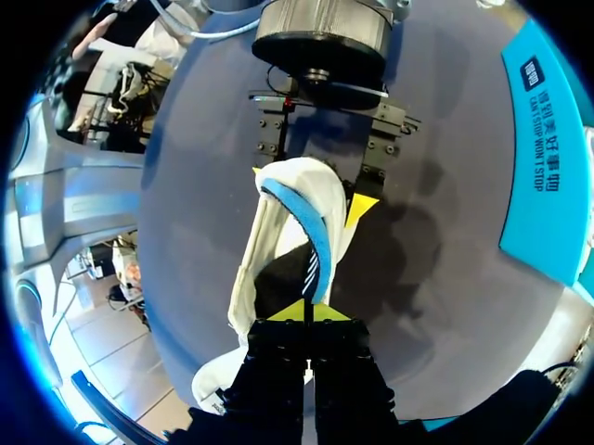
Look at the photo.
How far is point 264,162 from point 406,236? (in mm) Approx. 164 mm
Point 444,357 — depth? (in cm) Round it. Approx. 20 cm
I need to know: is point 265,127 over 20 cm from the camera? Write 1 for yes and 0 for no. 0
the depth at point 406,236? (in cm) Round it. Approx. 20 cm
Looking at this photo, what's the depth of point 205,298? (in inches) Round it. Approx. 11 in
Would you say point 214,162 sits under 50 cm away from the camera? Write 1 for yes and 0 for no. 1
